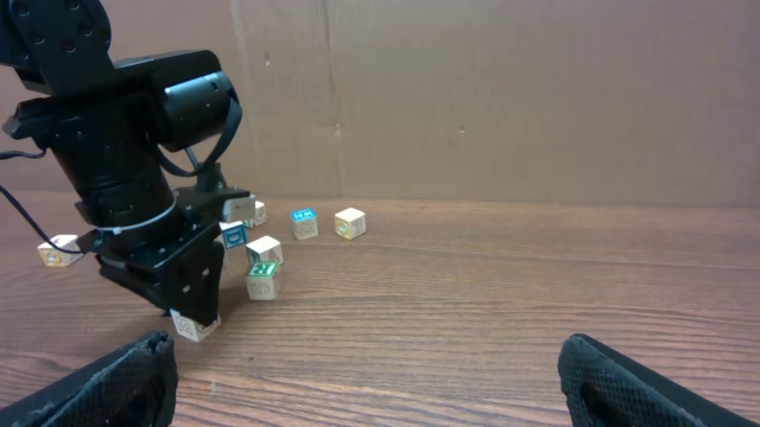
### What is the fingertip distance to the cream picture cube seen at <191, 330> in cm?
roughly 32.3 cm

### Which way to the picture-face cube seen at <263, 273> from the tool tip, left or right?
left

